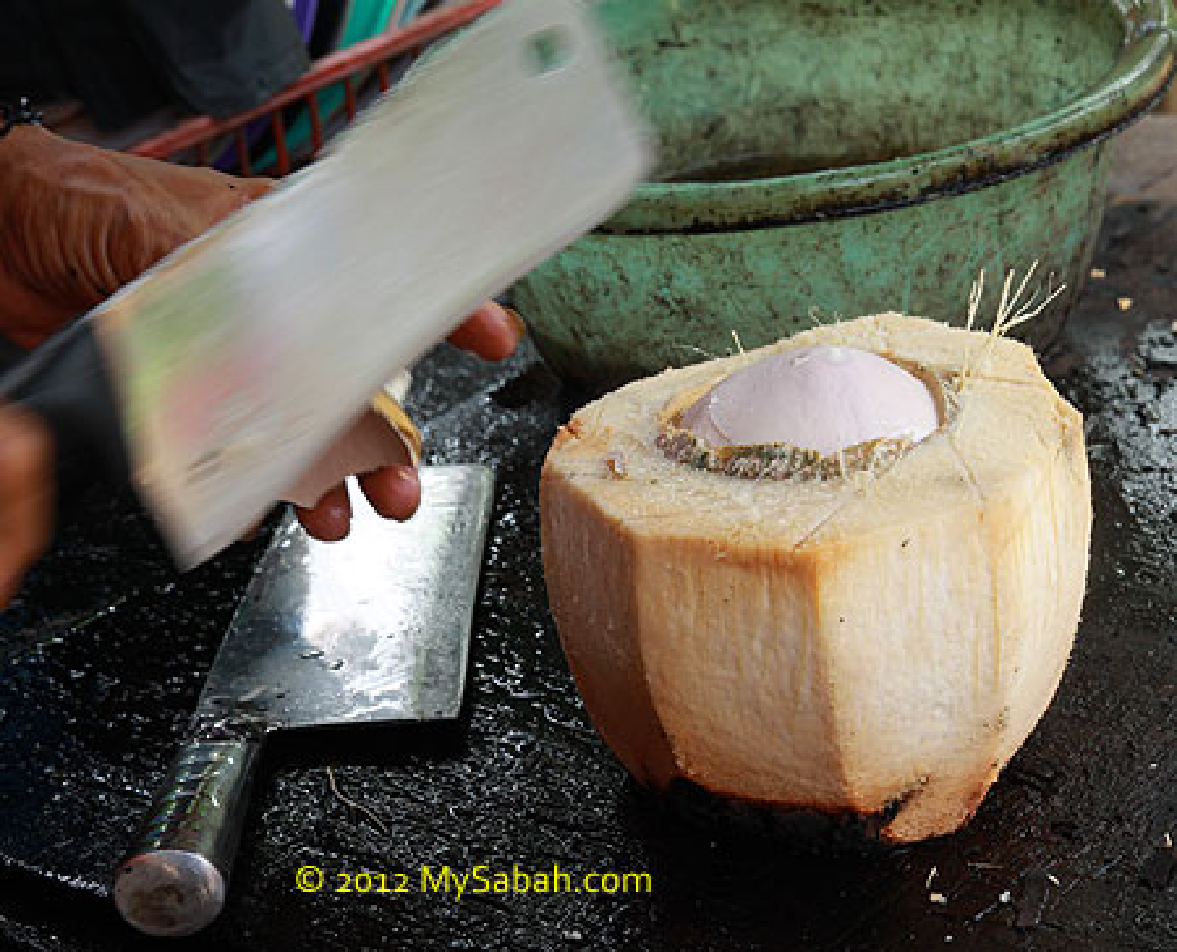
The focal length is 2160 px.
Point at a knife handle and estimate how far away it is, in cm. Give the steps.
Position in the image: (187, 840)
Opposite edges: (150, 935), (231, 741)
Size in pixels = √((231 − 150)² + (935 − 741)²) = 210 px
Physical size ≈ 5.7 cm
Depth = focal length × physical size ÷ size in pixels = 2160 × 5.7 ÷ 210 = 58.6 cm
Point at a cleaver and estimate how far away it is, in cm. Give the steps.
Position in the image: (312, 676)
Opposite edges: (124, 916), (485, 466)
Size in pixels = √((485 − 124)² + (916 − 466)²) = 577 px
Physical size ≈ 18.0 cm
Depth = focal length × physical size ÷ size in pixels = 2160 × 18.0 ÷ 577 = 67.4 cm
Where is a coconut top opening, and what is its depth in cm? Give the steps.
Position in the image: (814, 404)
Opposite edges: (683, 414), (935, 398)
Size in pixels = √((935 − 683)² + (414 − 398)²) = 253 px
Physical size ≈ 6.8 cm
Depth = focal length × physical size ÷ size in pixels = 2160 × 6.8 ÷ 253 = 58.1 cm
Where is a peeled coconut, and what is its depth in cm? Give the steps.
Position in the image: (825, 566)
Opposite edges: (558, 613), (1086, 519)
Size in pixels = √((1086 − 558)² + (613 − 519)²) = 536 px
Physical size ≈ 14.2 cm
Depth = focal length × physical size ÷ size in pixels = 2160 × 14.2 ÷ 536 = 57.2 cm
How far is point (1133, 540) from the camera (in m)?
0.700
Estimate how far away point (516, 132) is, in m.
0.541
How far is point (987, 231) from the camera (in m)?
0.745
